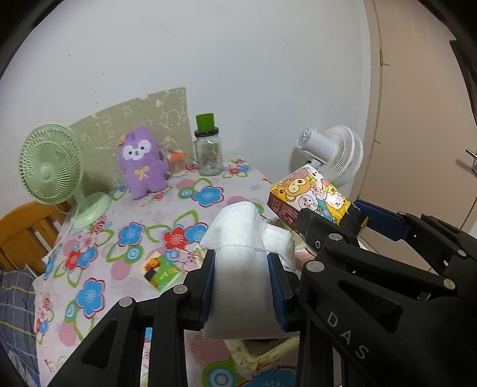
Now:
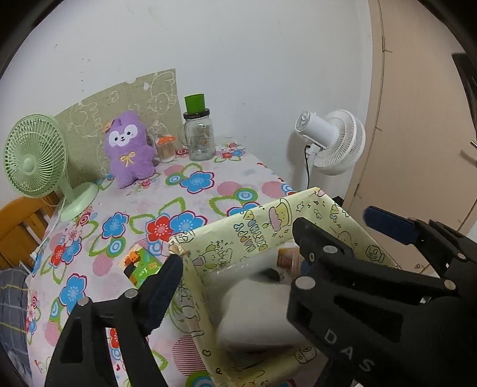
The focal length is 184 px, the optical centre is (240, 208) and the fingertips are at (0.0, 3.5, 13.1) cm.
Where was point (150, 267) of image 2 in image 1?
[170, 271]
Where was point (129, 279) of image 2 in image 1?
[149, 282]
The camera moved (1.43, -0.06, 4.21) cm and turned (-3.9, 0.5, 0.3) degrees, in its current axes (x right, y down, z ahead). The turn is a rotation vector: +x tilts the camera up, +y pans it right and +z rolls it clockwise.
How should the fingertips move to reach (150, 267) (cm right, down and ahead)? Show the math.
In image 1: (170, 271)
Lens distortion: too large to triangulate
Depth by eye ≈ 23.0 cm
Right of the camera ≈ -12.8 cm
Down from the camera ≈ 8.5 cm
From the fingertips = (right, down, depth) − fingertips = (-12.8, 8.5, 23.0) − (0.0, 3.5, 13.1) = (-12.8, 5.0, 9.9) cm
Between the fingers? no
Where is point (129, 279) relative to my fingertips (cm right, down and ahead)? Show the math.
In image 1: (149, 282)
Lens distortion: too large to triangulate
Depth by eye ≈ 21.7 cm
Right of the camera ≈ -16.2 cm
Down from the camera ≈ 10.4 cm
From the fingertips = (right, down, depth) − fingertips = (-16.2, 10.4, 21.7) − (0.0, 3.5, 13.1) = (-16.2, 6.9, 8.6) cm
Between the fingers? no
